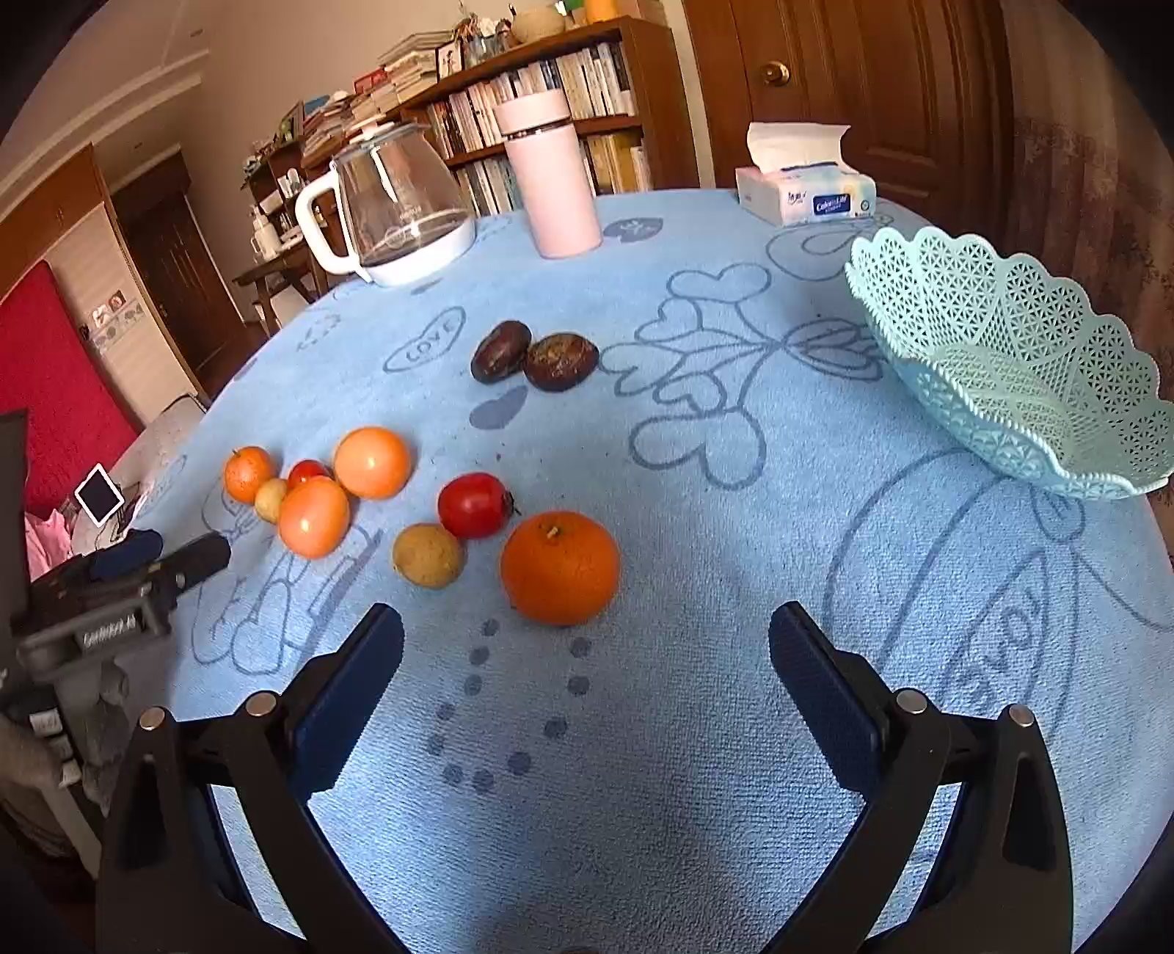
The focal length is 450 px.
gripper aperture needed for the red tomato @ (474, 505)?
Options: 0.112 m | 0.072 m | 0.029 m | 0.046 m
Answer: 0.029 m
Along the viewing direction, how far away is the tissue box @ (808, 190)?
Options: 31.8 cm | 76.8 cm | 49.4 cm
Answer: 31.8 cm
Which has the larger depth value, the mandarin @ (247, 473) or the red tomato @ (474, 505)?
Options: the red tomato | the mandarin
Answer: the mandarin
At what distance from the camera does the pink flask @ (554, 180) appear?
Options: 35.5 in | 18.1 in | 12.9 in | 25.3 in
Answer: 12.9 in
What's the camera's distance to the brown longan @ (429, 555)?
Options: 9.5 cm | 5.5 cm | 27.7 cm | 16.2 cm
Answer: 16.2 cm
